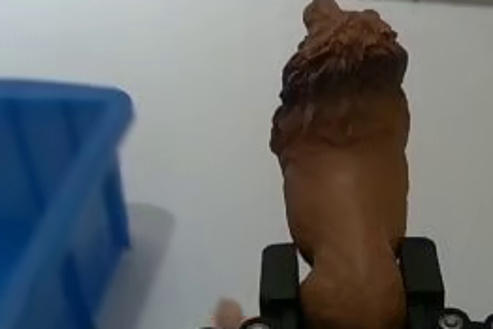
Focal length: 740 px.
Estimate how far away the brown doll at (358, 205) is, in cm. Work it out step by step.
Real size ≈ 2.8 cm
Edge pixels: (285, 205), (407, 205)
Apparent size = 407 − 285 = 122 px
Depth = focal length × real size / apparent size = 740 × 2.8 / 122 = 17.0 cm
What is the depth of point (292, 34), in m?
0.492
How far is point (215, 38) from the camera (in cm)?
48.8
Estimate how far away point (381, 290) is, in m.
0.153
